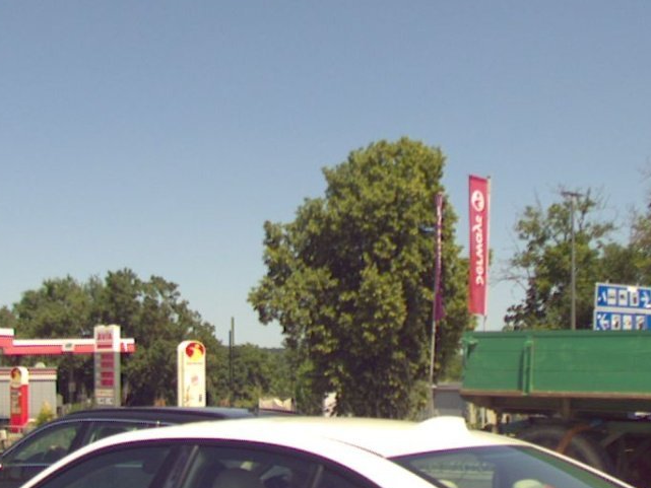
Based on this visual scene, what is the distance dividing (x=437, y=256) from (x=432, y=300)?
5.07 feet

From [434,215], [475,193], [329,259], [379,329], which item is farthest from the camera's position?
[329,259]

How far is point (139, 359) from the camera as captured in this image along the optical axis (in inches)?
3028

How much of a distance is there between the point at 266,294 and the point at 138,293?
43252 mm

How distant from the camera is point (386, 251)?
34730mm

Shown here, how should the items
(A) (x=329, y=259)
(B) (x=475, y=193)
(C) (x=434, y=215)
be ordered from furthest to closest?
1. (A) (x=329, y=259)
2. (C) (x=434, y=215)
3. (B) (x=475, y=193)

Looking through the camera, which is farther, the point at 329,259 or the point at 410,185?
the point at 329,259

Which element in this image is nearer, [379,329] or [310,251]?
[379,329]

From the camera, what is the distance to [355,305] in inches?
1369

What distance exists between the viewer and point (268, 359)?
7743cm

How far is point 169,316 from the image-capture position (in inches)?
3115

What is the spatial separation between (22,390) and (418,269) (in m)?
25.2

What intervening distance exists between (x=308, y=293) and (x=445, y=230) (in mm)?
5327

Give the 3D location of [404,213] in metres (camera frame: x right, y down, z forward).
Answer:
(2.63, -0.96, 35.05)

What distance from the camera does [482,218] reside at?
31609 mm

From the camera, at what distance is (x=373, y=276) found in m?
34.3

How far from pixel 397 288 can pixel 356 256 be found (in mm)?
2576

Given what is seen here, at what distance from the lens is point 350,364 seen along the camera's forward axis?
115 ft

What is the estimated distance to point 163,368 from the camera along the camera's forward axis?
248 ft

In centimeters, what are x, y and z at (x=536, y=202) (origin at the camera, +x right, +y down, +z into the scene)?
(1108, -203, 5583)

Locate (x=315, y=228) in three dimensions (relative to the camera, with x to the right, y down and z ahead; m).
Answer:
(-0.42, -0.50, 37.02)

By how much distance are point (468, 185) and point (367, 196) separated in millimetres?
4821
